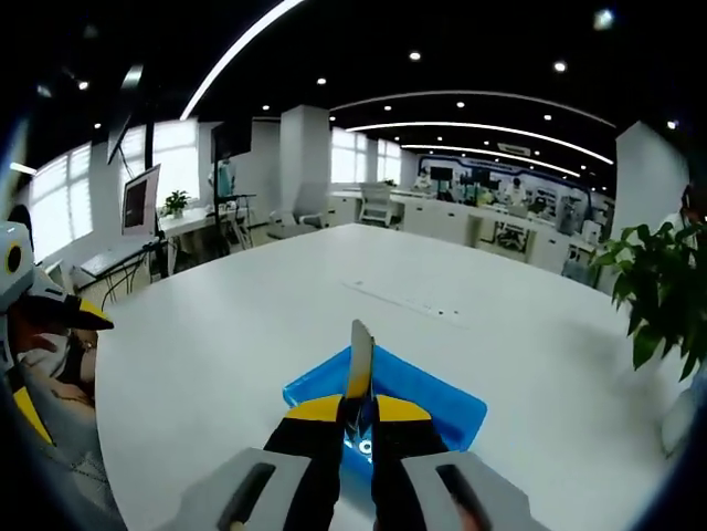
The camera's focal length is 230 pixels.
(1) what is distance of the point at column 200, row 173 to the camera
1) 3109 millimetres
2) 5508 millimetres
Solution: 1
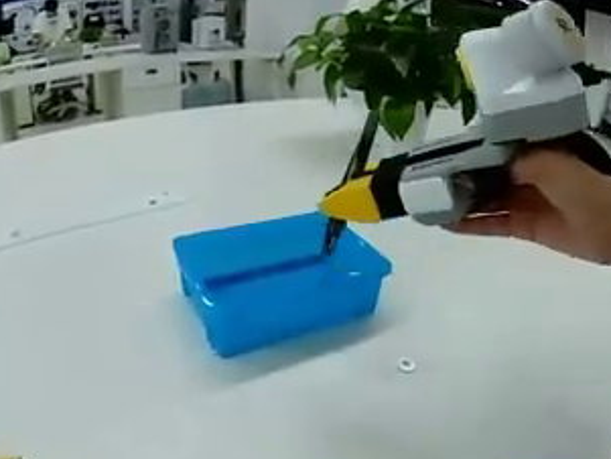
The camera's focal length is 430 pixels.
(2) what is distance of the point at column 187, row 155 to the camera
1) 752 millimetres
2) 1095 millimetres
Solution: 1
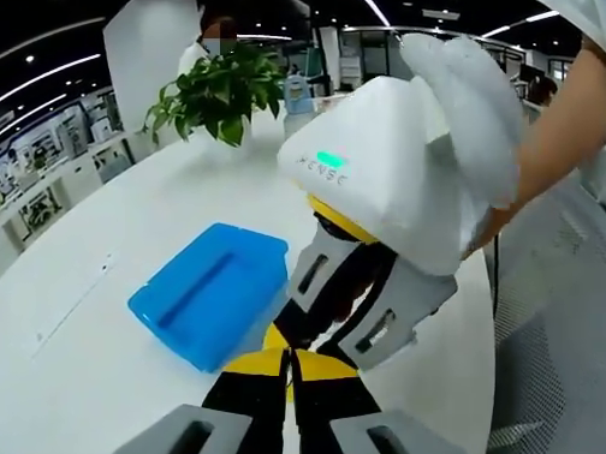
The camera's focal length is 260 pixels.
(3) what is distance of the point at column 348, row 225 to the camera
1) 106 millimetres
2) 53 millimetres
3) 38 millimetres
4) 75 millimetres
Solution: 4
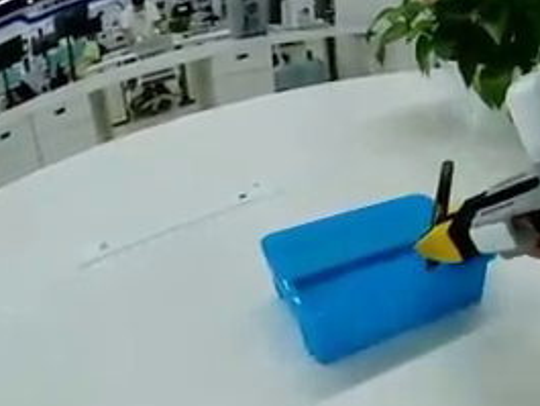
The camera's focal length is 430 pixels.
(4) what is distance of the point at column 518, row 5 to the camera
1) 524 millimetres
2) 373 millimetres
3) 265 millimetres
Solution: 1
